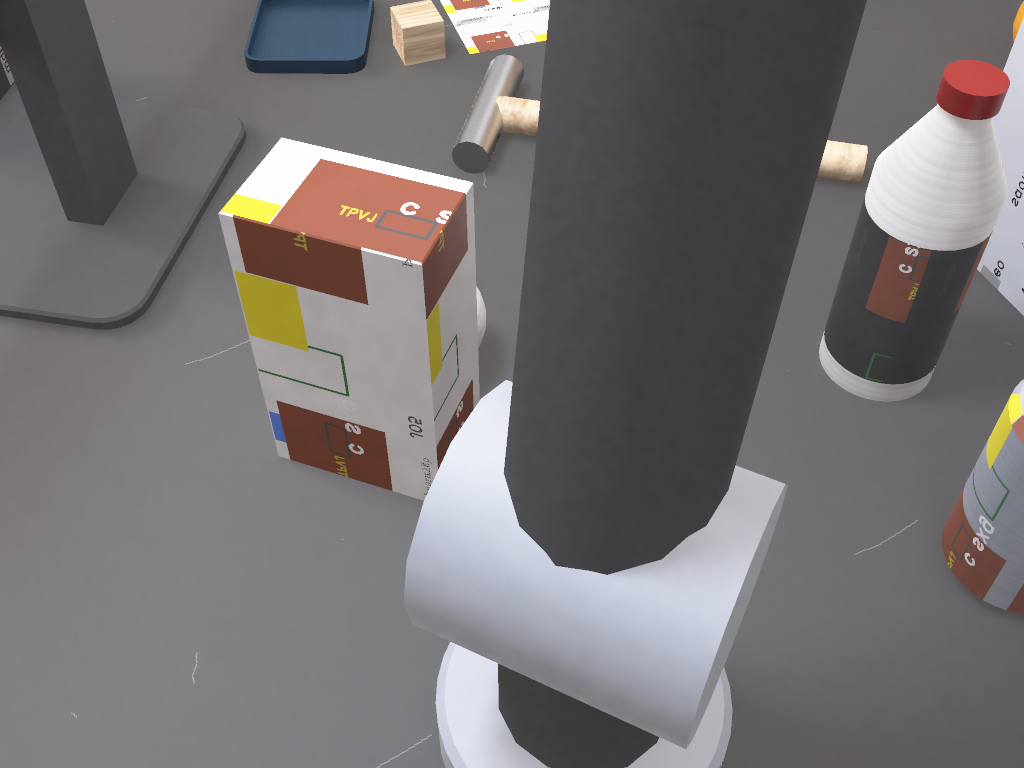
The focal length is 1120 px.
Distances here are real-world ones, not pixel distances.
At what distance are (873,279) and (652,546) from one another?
30.0cm

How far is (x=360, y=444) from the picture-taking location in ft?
1.906

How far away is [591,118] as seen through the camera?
26.9cm

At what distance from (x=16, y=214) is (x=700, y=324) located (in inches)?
23.18

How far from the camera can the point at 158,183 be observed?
2.496 feet

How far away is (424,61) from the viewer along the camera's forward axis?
0.875m

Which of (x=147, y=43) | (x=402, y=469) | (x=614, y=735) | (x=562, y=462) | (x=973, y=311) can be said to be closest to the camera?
(x=562, y=462)

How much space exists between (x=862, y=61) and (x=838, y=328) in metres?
0.341

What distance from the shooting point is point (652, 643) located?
0.355 metres

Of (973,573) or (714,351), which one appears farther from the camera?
(973,573)

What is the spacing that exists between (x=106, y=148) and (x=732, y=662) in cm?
49.9

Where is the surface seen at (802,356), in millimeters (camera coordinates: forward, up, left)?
(670, 16, -173)

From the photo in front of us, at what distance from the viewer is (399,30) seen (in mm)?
858

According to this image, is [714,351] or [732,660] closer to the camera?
[714,351]

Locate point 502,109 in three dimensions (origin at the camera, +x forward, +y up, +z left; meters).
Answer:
(0.797, 0.195, 0.007)

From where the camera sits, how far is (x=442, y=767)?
50.3 cm

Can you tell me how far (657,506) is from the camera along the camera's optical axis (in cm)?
34.0
